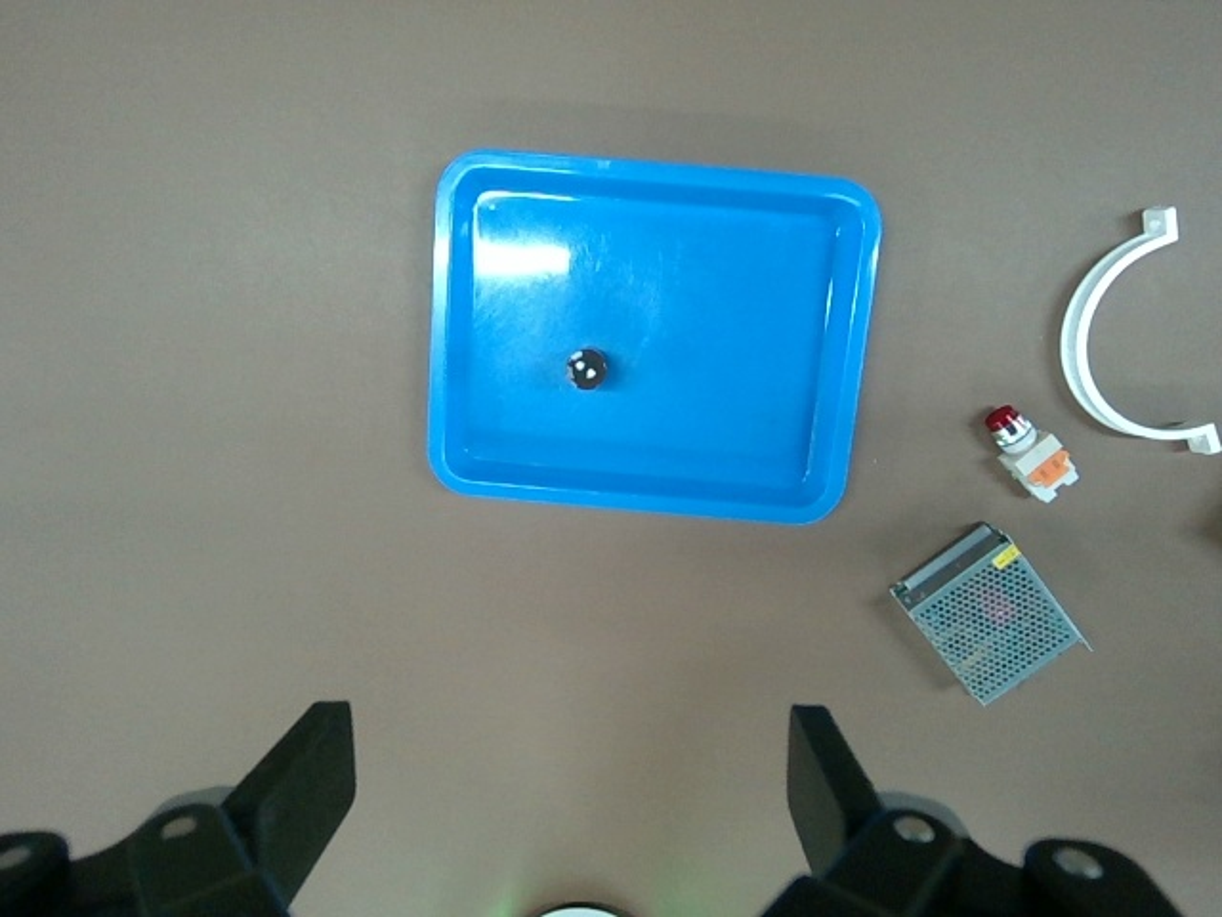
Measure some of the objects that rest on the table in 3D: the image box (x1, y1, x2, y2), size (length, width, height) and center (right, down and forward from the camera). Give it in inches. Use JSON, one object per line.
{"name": "red and white switch", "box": [985, 405, 1079, 502], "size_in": [3.4, 1.6, 1.2], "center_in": [13.1, -0.2, 23.3]}
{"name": "blue plastic tray", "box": [428, 151, 880, 523], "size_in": [13.0, 10.3, 1.2], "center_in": [1.1, -3.6, 23.0]}
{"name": "metal power supply", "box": [890, 523, 1090, 705], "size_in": [4.9, 3.9, 1.5], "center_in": [12.2, 5.0, 24.1]}

